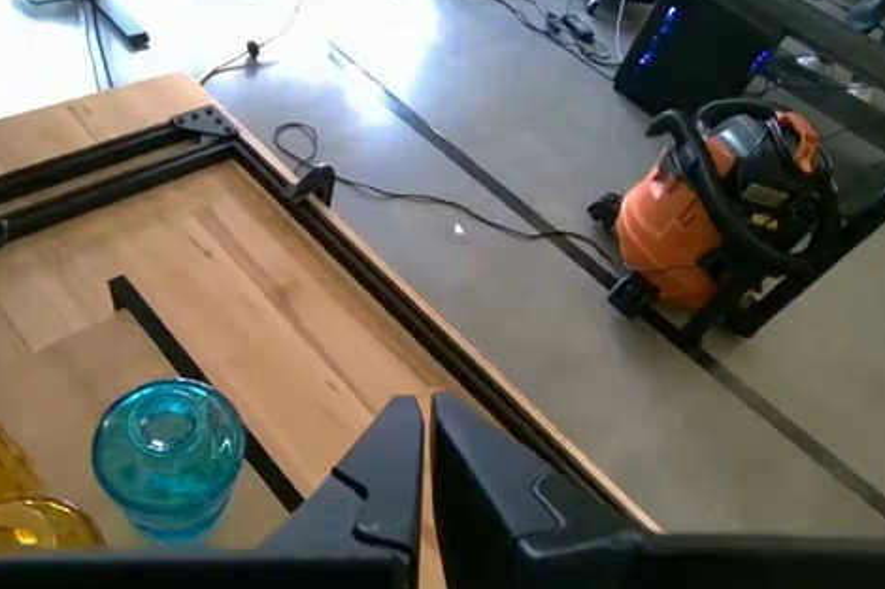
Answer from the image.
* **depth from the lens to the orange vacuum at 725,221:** 159.4 centimetres.
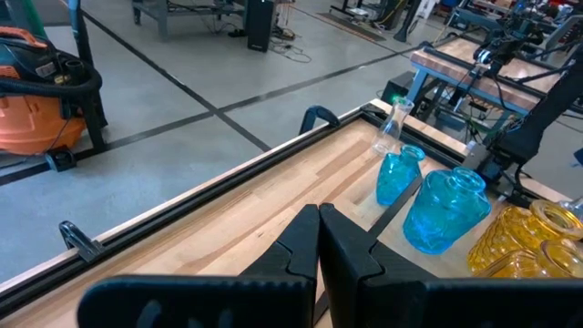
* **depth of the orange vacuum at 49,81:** 139.1 centimetres.
